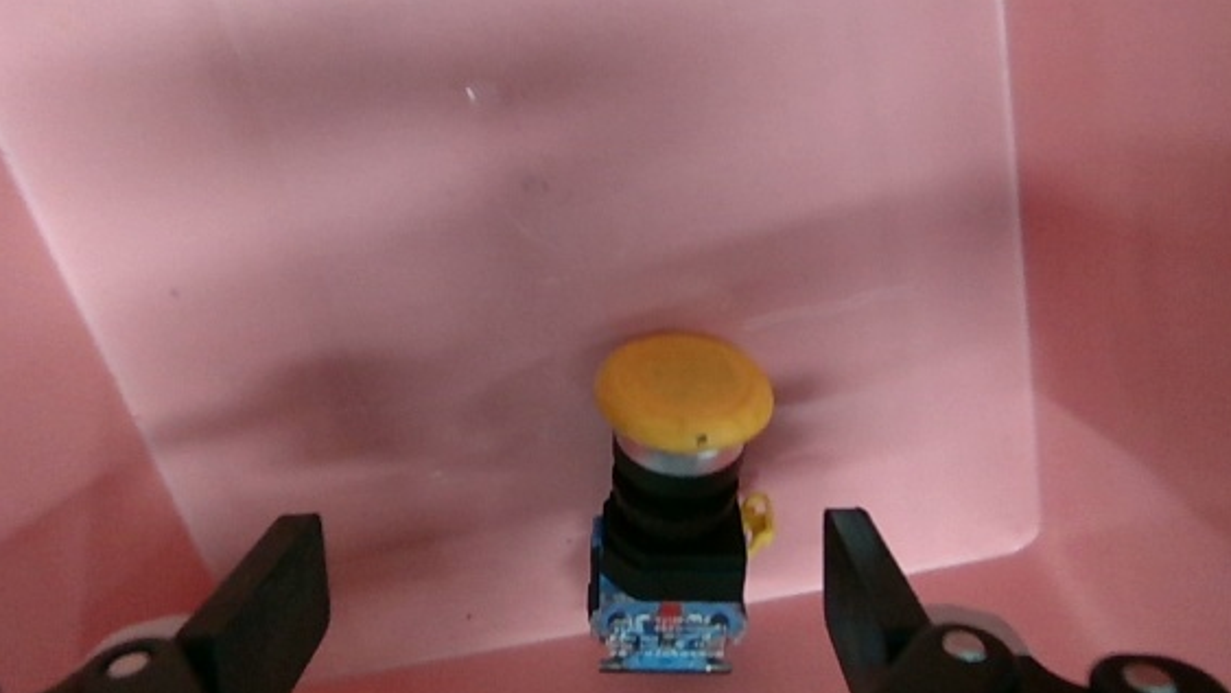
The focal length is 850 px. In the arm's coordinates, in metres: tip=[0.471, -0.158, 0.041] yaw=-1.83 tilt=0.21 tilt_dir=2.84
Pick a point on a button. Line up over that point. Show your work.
Button: at (676, 514)
Going straight down, the gripper lands at: (588, 395)
Offset right in the image ≈ 0.021 m
Offset up in the image ≈ -0.013 m
Image right, in the arm's axes = (cos(yaw), sin(yaw)) = (cos(-1.83), sin(-1.83)) = (-0.256, -0.967)
Image up, in the arm's axes = (-sin(yaw), cos(yaw)) = (0.967, -0.256)
Move = offset right · image right + offset up · image up = 0.021 · (-0.256, -0.967) + (-0.013) · (0.967, -0.256) = (-0.018, -0.017) m
Goal = tip + move = (0.471, -0.158) + (-0.018, -0.017) = (0.453, -0.175) m
Length of the move = √((-0.018)² + (-0.017)²) = 0.025 m
Lined up to begin with (within 0.02 m)? 0.025 ≥ 0.02, so no
